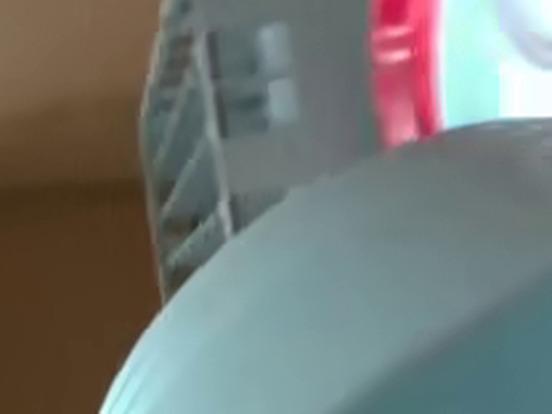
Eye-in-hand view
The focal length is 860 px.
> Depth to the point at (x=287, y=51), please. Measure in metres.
0.507 m
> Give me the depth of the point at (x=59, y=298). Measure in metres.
1.143 m
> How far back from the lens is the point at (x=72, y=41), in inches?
32.6 in
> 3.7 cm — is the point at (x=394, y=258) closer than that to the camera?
No
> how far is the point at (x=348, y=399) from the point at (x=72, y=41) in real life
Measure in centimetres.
80.7 cm
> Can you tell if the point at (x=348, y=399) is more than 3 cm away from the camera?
Yes
